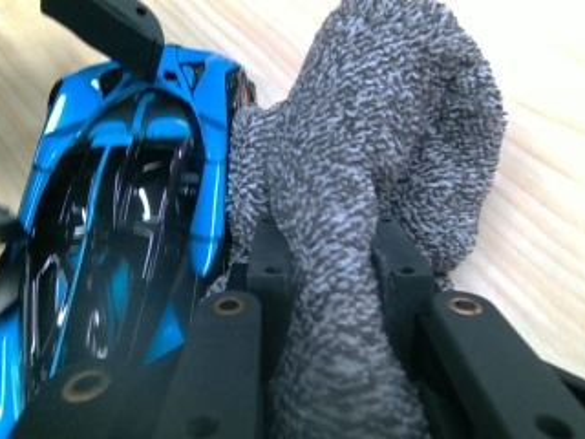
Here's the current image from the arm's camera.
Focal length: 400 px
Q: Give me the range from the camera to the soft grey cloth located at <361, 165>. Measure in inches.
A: 3.0 in
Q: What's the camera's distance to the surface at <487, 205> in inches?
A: 5.1 in
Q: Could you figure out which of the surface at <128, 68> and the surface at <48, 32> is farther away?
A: The surface at <48, 32>
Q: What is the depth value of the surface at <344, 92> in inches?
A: 3.1 in
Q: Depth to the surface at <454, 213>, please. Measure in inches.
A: 3.8 in
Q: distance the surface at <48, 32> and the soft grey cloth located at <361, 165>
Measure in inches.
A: 7.6 in
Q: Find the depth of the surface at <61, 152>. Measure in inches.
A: 4.8 in
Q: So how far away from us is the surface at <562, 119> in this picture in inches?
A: 5.7 in
